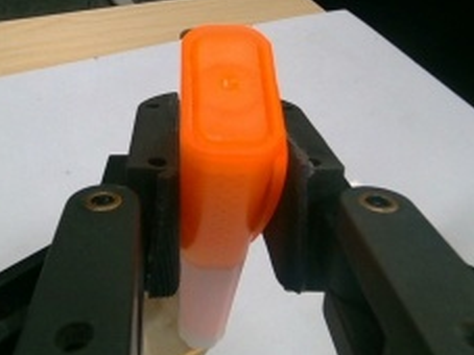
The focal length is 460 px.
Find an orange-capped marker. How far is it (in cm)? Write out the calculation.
Location: (232, 134)
Opposite edges: (180, 186), (280, 186)
Apparent span = 280 - 180 = 100 px
Real span ≈ 1.9 cm
Depth = focal length · real span / apparent span = 460 · 1.9 / 100 = 8.7 cm
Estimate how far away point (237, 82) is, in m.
0.088
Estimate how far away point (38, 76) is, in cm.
38.2
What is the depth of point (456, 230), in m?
0.386
